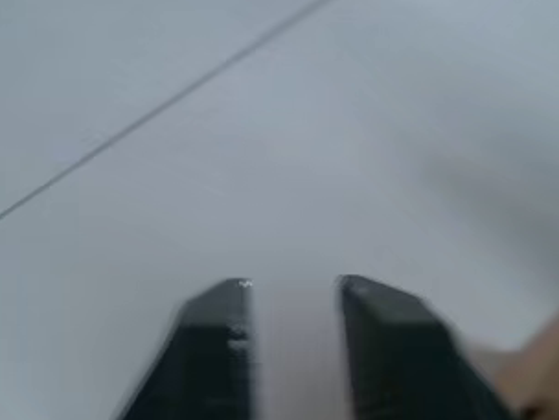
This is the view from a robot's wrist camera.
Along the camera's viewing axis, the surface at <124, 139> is 10.1 in out.
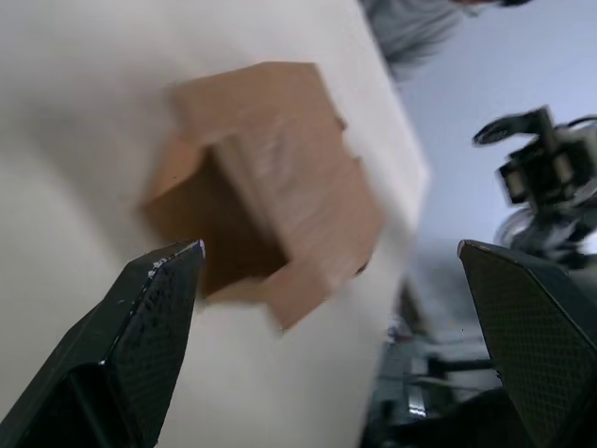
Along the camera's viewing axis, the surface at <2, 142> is 4.3 in out.
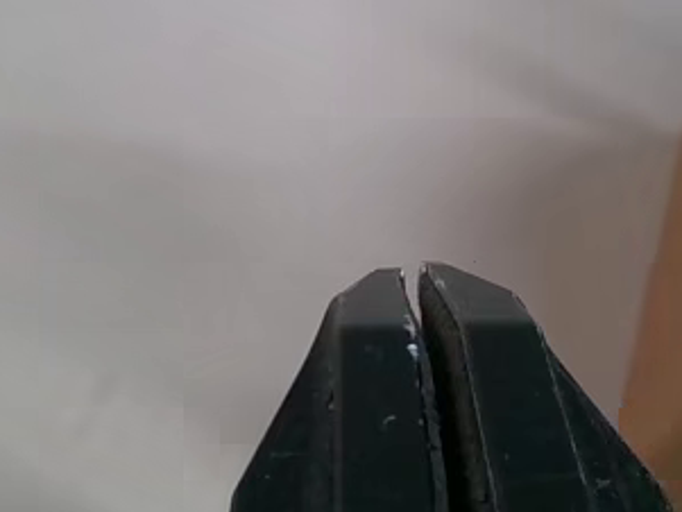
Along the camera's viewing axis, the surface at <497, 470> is 2.5 in out.
